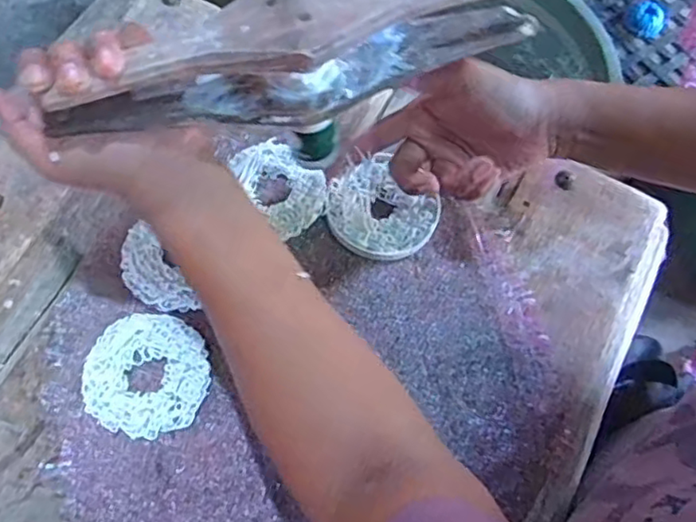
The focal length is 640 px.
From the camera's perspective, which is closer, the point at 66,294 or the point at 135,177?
the point at 135,177

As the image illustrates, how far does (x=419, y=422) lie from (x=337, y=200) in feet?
0.66

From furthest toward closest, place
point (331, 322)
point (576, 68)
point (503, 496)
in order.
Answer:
1. point (576, 68)
2. point (503, 496)
3. point (331, 322)

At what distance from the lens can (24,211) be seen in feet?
1.54

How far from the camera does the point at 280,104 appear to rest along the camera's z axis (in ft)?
1.21

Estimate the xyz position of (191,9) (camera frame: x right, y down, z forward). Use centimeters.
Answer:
(-13.7, -22.1, 56.1)

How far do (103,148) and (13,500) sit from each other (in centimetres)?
22.5

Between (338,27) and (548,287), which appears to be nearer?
(338,27)

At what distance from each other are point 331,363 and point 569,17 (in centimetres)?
65.9

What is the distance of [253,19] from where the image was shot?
13.22 inches

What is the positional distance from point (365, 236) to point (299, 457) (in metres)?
0.20

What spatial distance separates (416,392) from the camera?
443mm

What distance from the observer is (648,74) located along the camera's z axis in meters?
0.99

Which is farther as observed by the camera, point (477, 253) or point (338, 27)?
point (477, 253)

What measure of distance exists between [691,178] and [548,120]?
10.8 centimetres

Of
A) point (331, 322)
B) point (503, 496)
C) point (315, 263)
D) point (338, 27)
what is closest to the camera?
point (338, 27)

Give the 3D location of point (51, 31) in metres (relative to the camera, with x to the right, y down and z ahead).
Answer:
(-0.442, -0.343, 0.953)

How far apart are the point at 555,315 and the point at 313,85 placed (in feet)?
0.81

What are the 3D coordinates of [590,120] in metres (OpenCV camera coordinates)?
(0.161, -0.093, 0.423)

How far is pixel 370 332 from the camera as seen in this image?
45.9cm

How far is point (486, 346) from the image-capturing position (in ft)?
1.51

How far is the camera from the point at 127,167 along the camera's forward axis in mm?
359

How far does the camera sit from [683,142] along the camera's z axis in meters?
0.42
